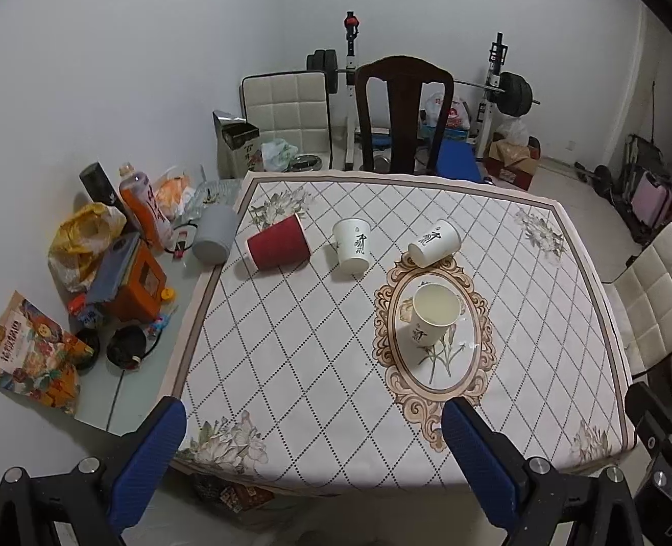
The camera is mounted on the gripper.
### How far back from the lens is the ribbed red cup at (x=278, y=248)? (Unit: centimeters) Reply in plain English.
The distance from the camera to the ribbed red cup at (x=278, y=248) is 56.5 cm.

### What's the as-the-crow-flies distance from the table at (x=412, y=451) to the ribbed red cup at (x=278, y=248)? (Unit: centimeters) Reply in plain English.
The distance separating the table at (x=412, y=451) and the ribbed red cup at (x=278, y=248) is roughly 40.9 cm.

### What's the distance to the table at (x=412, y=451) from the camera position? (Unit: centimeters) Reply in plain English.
The z-distance from the camera to the table at (x=412, y=451) is 38.6 cm.

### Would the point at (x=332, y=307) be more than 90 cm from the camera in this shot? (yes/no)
no

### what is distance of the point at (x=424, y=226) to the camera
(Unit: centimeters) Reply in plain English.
The point at (x=424, y=226) appears at a camera distance of 67.7 cm.

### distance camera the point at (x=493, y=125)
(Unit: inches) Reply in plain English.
Relative to the camera, the point at (x=493, y=125) sits at a depth of 79.6 in.

